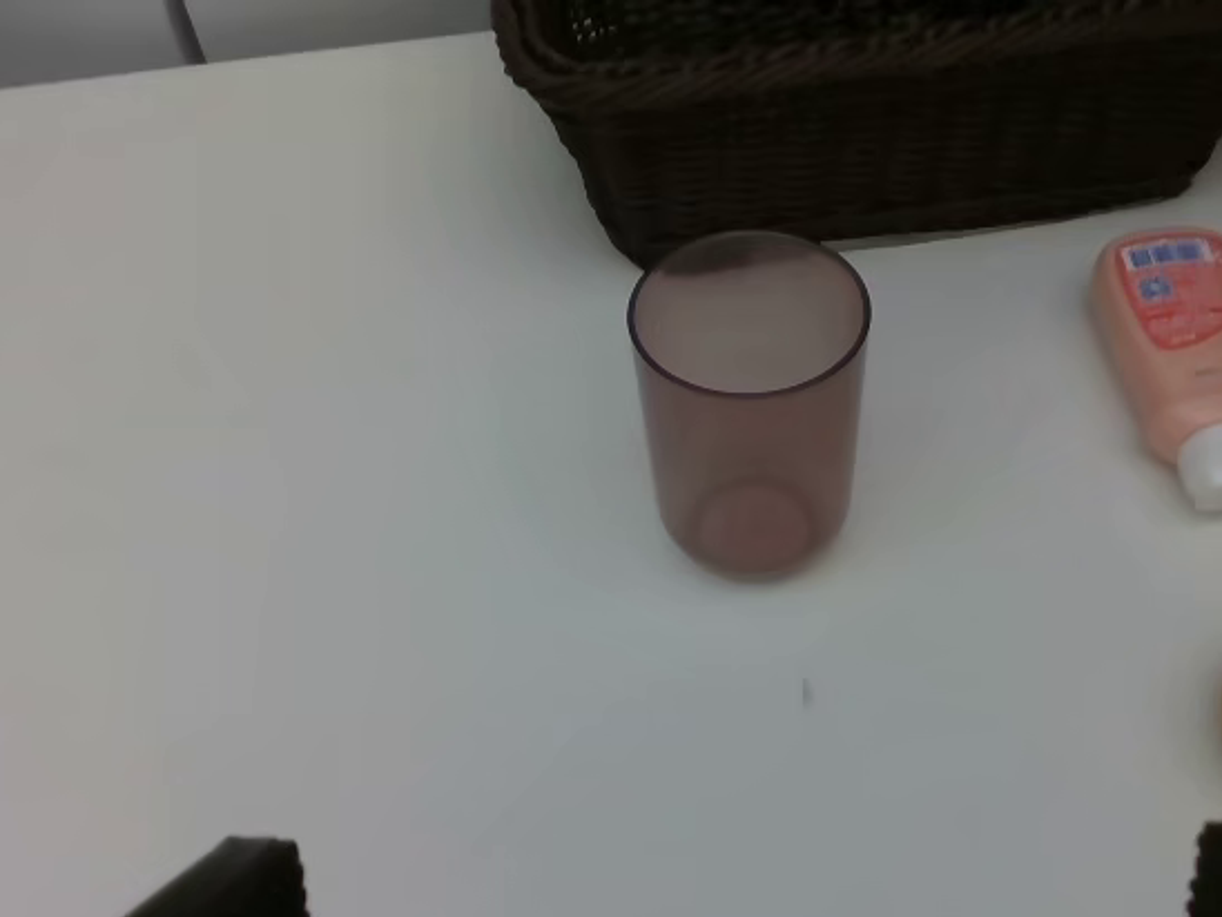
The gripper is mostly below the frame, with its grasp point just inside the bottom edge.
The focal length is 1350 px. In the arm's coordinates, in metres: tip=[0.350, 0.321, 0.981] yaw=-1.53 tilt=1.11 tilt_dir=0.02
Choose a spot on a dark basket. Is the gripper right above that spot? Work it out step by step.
Dark basket: at (817, 121)
Where the gripper would land: below the picture
Offset right in the picture ≈ 0.044 m
Offset up in the picture ≈ 0.357 m
Picture right, in the arm's axes = (cos(yaw), sin(yaw)) = (cos(-1.53), sin(-1.53)) = (0.041, -0.999)
Picture up, in the arm's axes = (-sin(yaw), cos(yaw)) = (0.999, 0.041)
Move = offset right × picture right + offset up × picture up = 0.044 × (0.041, -0.999) + 0.357 × (0.999, 0.041) = (0.358, -0.029) m
Target = tip + move = (0.350, 0.321) + (0.358, -0.029) = (0.708, 0.292) m
Distance to move = √(0.358² + (-0.029)²) = 0.359 m
Lined up (within 0.02 m)? 0.359 ≥ 0.02, so no
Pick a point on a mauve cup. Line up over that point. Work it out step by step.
Mauve cup: at (748, 324)
Where the gripper would land: below the picture
Offset right in the picture ≈ 0.017 m
Offset up in the picture ≈ 0.259 m
Picture right, in the arm's axes = (cos(yaw), sin(yaw)) = (cos(-1.53), sin(-1.53)) = (0.041, -0.999)
Picture up, in the arm's axes = (-sin(yaw), cos(yaw)) = (0.999, 0.041)
Move = offset right × picture right + offset up × picture up = 0.017 × (0.041, -0.999) + 0.259 × (0.999, 0.041) = (0.259, -0.006) m
Target = tip + move = (0.350, 0.321) + (0.259, -0.006) = (0.609, 0.315) m
Distance to move = √(0.259² + (-0.006)²) = 0.259 m
Lined up to begin with (within 0.02 m)? 0.259 ≥ 0.02, so no
